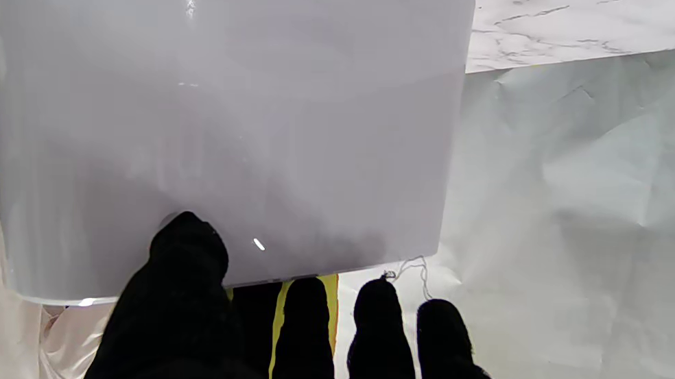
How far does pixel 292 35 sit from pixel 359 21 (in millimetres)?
31

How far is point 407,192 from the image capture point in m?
0.175

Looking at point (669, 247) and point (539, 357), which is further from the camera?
point (539, 357)

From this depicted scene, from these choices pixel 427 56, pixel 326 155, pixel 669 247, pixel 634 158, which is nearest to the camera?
pixel 326 155

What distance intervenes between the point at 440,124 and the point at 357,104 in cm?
5.5

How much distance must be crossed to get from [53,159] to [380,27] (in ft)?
0.401

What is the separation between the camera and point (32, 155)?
9.4 centimetres

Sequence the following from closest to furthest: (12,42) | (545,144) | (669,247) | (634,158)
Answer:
(12,42), (669,247), (634,158), (545,144)

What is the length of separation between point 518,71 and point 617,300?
40.5 centimetres

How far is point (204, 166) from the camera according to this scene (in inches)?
4.52

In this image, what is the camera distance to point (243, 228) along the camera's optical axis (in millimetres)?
126

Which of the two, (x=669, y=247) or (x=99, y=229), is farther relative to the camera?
(x=669, y=247)

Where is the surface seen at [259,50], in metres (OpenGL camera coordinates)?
(-0.025, 0.045, -0.120)

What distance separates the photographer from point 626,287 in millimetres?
598

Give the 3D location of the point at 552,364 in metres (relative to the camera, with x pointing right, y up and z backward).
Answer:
(0.345, -0.284, -0.627)

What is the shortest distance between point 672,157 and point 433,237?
0.597m

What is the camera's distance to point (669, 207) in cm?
58.7

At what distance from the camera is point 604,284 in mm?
618

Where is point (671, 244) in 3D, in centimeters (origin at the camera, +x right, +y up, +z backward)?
(47.8, -8.0, -57.6)

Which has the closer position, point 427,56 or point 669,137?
point 427,56

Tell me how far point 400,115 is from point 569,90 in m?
0.659

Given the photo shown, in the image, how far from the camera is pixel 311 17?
0.426 feet

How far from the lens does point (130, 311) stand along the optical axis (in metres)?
0.063
